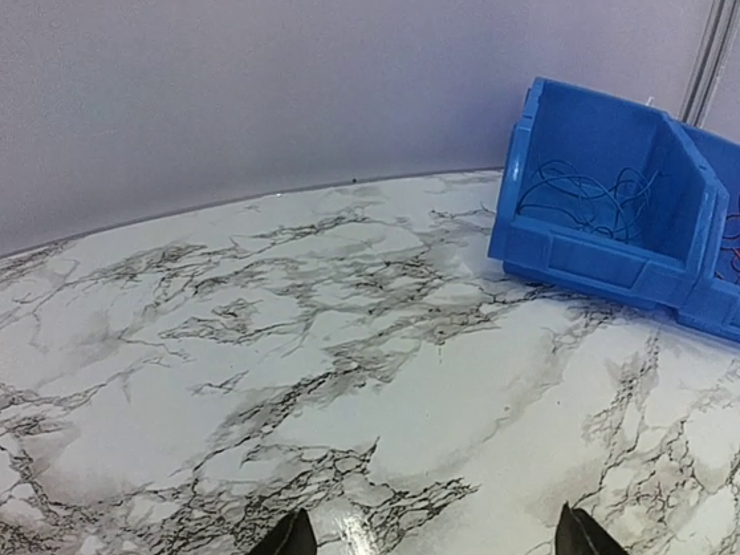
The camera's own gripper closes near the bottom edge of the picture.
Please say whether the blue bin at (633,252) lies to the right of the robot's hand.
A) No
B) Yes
B) Yes
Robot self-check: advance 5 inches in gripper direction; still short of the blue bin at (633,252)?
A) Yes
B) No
A) Yes
